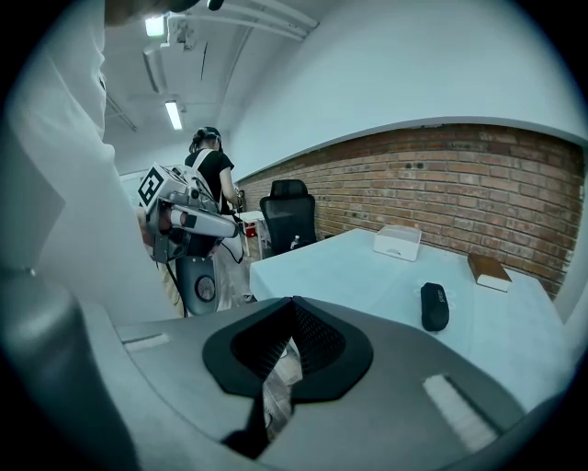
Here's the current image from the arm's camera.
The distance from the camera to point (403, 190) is 69.7 centimetres.
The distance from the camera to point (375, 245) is 59.1 centimetres.
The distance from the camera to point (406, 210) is 70.6 centimetres.
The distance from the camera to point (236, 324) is 6.7 centimetres.
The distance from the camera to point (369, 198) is 90.3 centimetres.
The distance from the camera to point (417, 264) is 45.6 centimetres.
